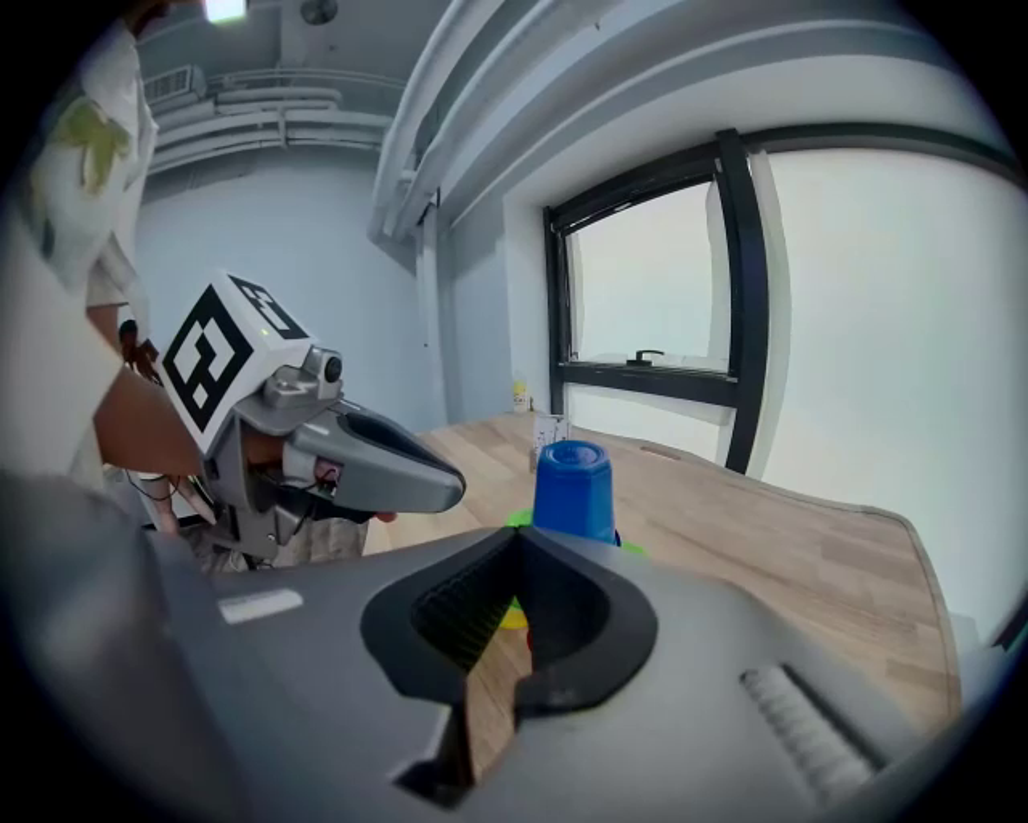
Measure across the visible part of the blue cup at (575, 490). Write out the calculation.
Real size ≈ 4.8 cm
Opposite edges: (535, 487), (612, 493)
Apparent size = √((612 - 535)² + (493 - 487)²) = 77 px
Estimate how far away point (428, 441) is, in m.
0.83
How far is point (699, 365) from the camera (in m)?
0.79
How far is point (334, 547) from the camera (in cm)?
111.9
